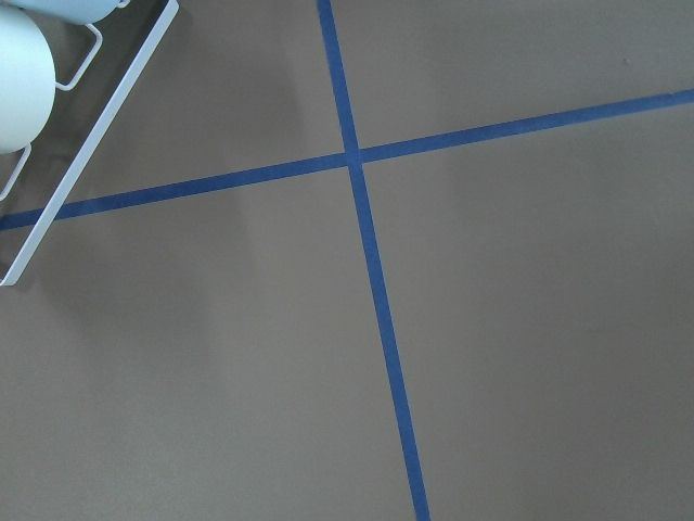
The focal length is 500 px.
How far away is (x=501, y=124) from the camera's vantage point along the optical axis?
35.9cm

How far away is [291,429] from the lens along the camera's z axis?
0.352 metres

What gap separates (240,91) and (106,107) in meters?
0.091

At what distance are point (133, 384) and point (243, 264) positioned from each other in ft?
0.367

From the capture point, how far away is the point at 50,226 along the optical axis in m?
0.345

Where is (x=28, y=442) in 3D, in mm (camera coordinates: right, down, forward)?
(-219, 123, 344)

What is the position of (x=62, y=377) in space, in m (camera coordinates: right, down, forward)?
(-0.196, 0.078, 0.345)

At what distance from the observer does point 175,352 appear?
34.9 cm

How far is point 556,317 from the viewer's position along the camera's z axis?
36.0 cm

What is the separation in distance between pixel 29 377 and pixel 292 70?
0.913 feet

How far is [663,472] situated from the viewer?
1.192ft

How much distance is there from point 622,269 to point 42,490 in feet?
1.426

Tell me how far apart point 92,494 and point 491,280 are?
12.38 inches

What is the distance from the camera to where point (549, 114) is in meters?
0.360

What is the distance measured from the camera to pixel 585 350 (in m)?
0.361

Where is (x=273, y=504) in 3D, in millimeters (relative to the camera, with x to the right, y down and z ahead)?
(-51, 168, 351)

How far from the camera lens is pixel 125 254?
0.347 m

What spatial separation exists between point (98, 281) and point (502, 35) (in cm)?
33.2
